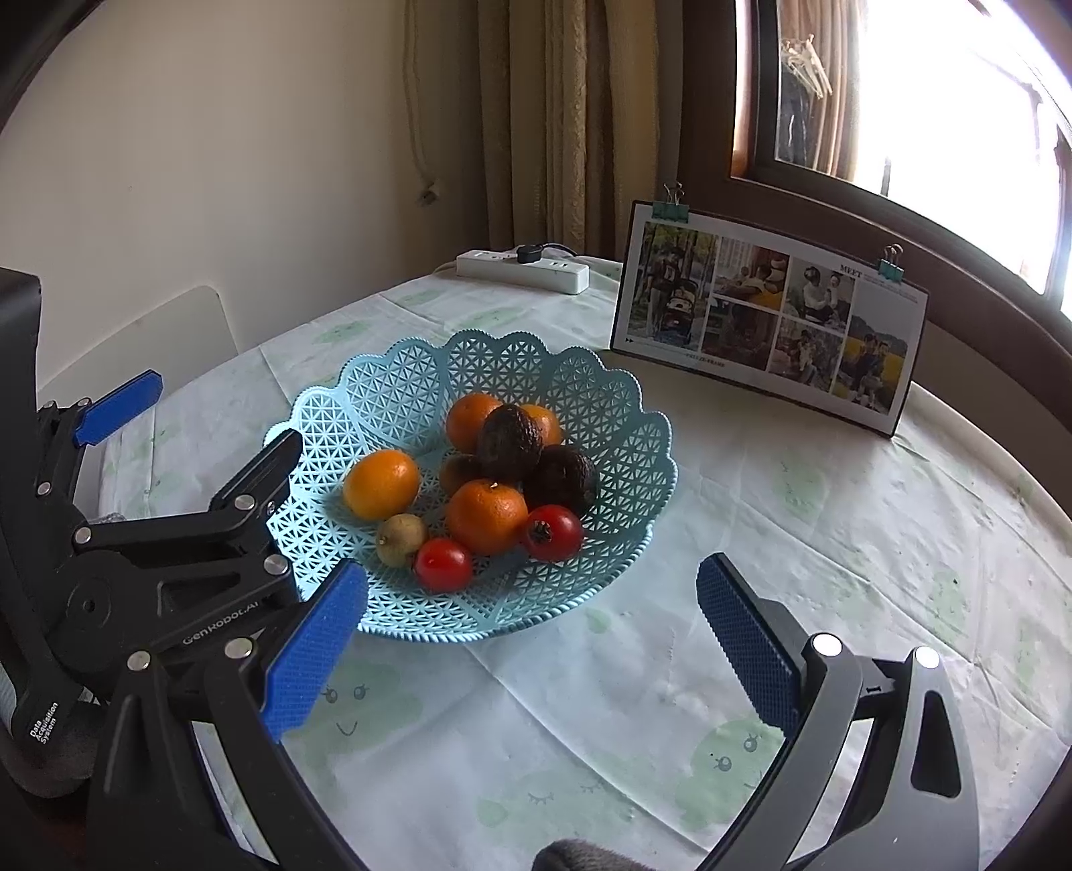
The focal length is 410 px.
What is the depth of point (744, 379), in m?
0.327
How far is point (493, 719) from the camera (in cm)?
14.4
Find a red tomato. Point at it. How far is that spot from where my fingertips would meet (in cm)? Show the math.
Where the fingertips would meet: at (535, 555), depth ~ 12.9 cm
Red tomato: at (553, 537), depth ~ 17.8 cm
Forward = object depth - fingertip depth = 17.8 - 12.9 = 4.9 cm
Right of the fingertips ~ 0.8 cm
Down from the fingertips ~ 0.5 cm
Total distance = sqrt(forward**2 + right**2 + down**2) = sqrt(4.9**2 + 0.8**2 + 0.5**2) = 5.0 cm
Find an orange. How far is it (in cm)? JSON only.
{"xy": [381, 485], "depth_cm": 20.4}
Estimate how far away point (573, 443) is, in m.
0.253
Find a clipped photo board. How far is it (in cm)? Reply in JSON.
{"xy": [738, 303], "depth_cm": 30.8}
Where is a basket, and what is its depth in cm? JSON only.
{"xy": [396, 397], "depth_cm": 26.9}
